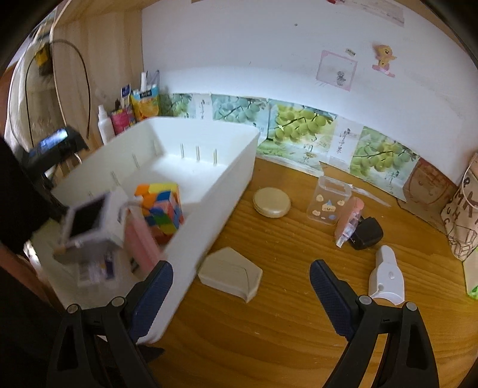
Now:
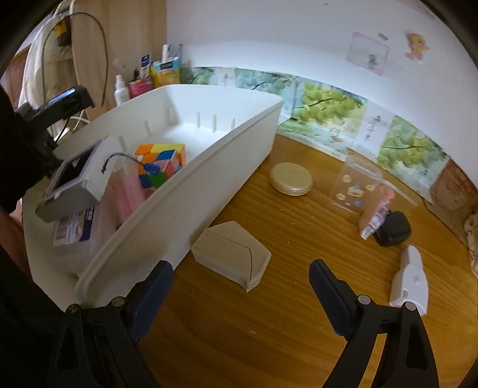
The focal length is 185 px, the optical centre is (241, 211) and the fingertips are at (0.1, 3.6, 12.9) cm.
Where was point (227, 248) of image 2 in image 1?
[227, 270]
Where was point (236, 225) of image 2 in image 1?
[231, 250]
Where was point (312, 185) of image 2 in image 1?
[290, 206]
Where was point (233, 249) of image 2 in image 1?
[232, 271]
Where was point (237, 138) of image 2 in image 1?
[227, 177]
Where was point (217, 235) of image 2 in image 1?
[217, 260]
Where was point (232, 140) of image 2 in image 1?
[224, 180]
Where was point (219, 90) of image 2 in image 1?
[200, 124]
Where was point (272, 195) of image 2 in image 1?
[257, 219]
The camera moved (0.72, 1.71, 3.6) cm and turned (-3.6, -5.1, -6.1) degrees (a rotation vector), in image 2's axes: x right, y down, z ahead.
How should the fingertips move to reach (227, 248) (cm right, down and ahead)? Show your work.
In image 1: (227, 270)
Lens distortion: too large to triangulate
Depth ~ 14.3 cm
Right of the camera = (x - centre x) * depth / focal length = (227 - 241) * 14.3 / 185 = -1.1 cm
Down from the camera = (y - centre y) * depth / focal length = (248 - 211) * 14.3 / 185 = 2.9 cm
From the fingertips = (right, down, depth) - fingertips = (-1.1, 2.9, 14.3) - (0.1, 3.6, 12.9) = (-1.2, -0.7, 1.4) cm
Is that point where the fingertips would close? no
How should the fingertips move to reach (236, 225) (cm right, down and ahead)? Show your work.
In image 1: (231, 250)
Lens distortion: small
With the camera's turn undone = (231, 250) rotated by (3.6, 5.1, 6.1) degrees = (244, 238)
Disparity in y = 238 - 225 = 13 px
Pixels from centre = 238 - 211 = 27 px
Depth = (focal length * move down - pixels from centre * move ahead) / disparity = (185 * 1.71 - 27 * 3.6) / 13 = (316.35 - 97.2) / 13 = 219.15 / 13 = 16.9 cm
Right of the camera = (x - centre x) * depth / focal length = (236 - 241) * 16.9 / 185 = -0.5 cm
Down from the camera = (y - centre y) * depth / focal length = (225 - 211) * 16.9 / 185 = 1.3 cm
From the fingertips = (right, down, depth) - fingertips = (-0.5, 1.3, 16.9) - (0.1, 3.6, 12.9) = (-0.6, -2.3, 4.0) cm
Is that point where the fingertips would close? no
